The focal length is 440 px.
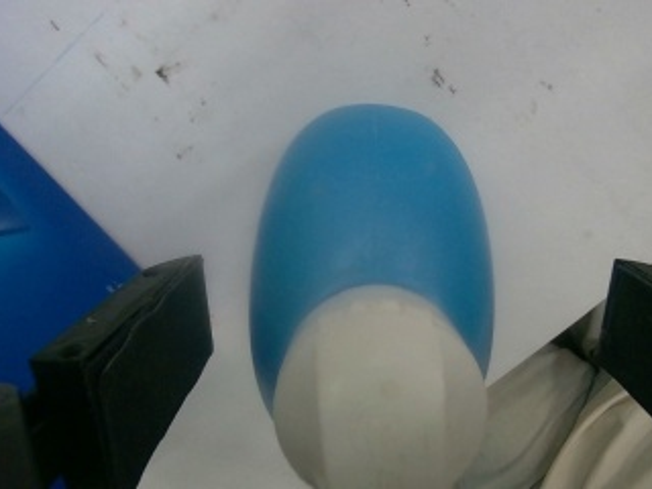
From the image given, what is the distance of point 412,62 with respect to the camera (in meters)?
0.231

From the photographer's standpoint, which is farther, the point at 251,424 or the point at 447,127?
the point at 251,424

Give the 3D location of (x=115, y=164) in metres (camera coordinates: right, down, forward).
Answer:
(-0.115, -0.044, 0.250)

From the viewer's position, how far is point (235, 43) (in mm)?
234

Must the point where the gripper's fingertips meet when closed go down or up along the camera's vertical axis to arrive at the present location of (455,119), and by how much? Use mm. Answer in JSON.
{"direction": "up", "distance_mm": 76}

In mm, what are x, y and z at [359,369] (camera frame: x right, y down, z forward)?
(5, 17, 60)

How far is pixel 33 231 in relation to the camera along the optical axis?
0.692 ft

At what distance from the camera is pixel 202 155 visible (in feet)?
0.810

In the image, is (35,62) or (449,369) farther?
(35,62)

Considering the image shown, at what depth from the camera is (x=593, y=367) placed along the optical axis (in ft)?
1.454

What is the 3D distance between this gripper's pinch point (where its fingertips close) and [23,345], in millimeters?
145

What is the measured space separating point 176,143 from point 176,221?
0.043 m

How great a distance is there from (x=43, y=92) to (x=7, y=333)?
14.1 cm

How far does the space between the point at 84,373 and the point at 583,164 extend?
10.08 inches

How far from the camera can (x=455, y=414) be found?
0.199ft

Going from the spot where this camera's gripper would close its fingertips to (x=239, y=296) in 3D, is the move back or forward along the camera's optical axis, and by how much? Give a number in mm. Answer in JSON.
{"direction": "forward", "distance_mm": 149}

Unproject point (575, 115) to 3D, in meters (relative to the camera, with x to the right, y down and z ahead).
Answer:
(0.137, -0.071, 0.231)

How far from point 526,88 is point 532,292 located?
4.56 inches

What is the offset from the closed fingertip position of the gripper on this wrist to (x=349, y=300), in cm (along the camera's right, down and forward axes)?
(-1.4, 0.1, -4.3)

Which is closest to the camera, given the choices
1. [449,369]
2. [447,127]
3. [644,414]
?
[449,369]

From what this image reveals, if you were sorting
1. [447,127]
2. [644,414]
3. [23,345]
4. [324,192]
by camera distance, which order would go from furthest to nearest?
[644,414], [447,127], [23,345], [324,192]

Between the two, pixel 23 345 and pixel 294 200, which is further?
pixel 23 345

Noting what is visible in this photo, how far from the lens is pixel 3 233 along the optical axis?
195 millimetres

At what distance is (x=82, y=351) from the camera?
6.5 cm

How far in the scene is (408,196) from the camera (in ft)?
0.275

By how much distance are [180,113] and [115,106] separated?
35mm

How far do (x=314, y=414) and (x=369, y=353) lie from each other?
12mm
